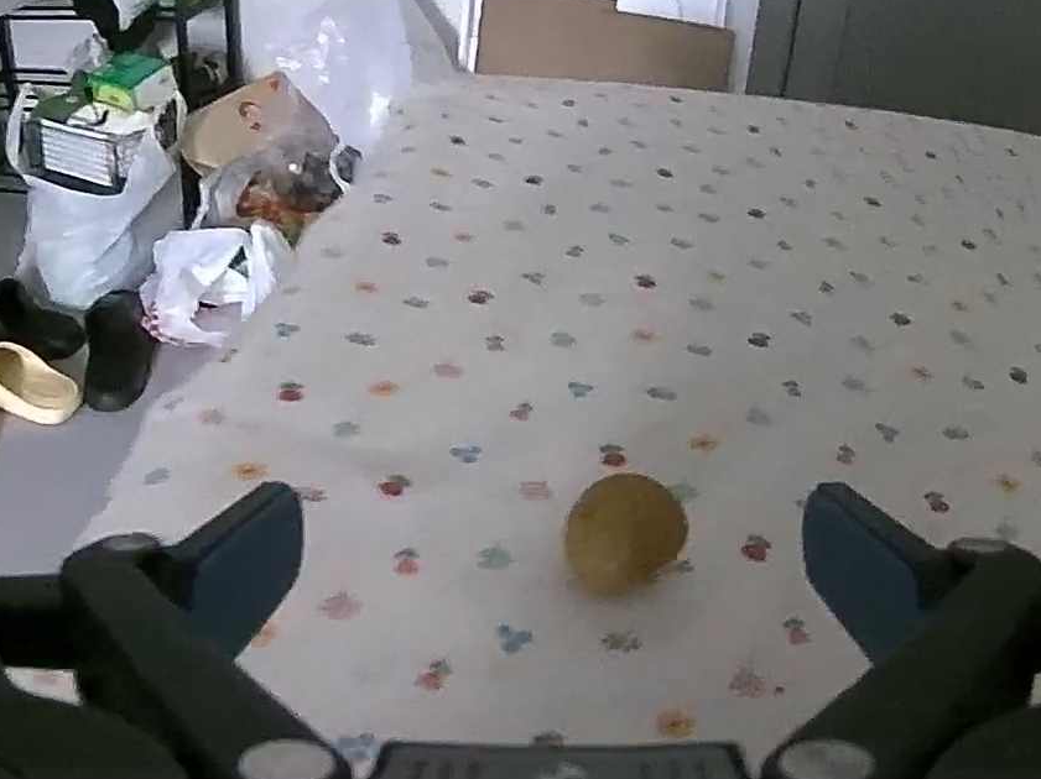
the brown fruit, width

1 inch

